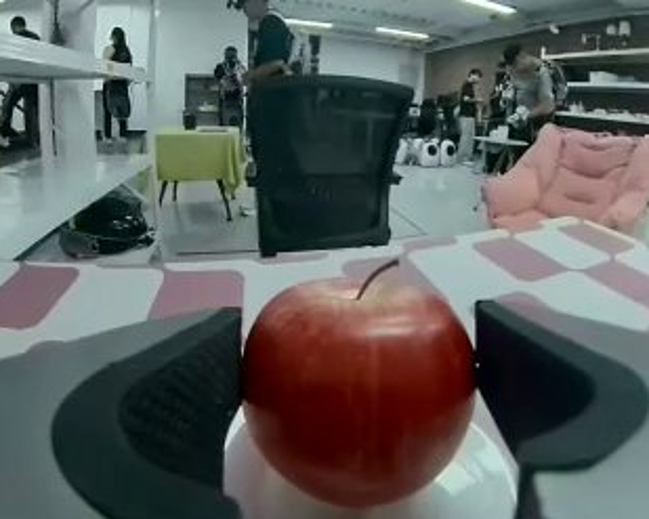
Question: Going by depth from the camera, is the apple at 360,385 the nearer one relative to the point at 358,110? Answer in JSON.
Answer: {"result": true}

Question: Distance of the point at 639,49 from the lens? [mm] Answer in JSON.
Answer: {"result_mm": 2122}

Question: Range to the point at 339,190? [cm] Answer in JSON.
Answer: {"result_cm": 105.1}

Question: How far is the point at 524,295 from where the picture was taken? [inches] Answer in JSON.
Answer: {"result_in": 9.0}

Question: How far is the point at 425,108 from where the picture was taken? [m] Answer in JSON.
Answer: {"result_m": 4.373}

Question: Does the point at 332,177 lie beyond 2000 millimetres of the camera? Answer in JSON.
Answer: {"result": false}

